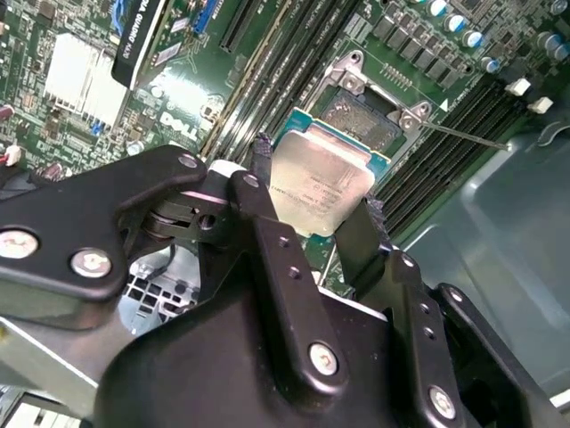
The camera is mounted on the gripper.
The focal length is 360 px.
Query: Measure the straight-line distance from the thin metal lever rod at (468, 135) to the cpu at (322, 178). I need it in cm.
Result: 14
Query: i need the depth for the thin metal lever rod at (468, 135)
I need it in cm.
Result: 23
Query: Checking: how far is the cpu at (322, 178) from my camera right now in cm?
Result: 14
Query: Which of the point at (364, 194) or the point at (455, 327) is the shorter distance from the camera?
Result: point at (455, 327)
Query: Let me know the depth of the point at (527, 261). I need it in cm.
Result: 19
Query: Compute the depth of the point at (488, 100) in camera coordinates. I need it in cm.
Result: 22
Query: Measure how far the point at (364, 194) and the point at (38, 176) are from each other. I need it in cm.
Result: 24
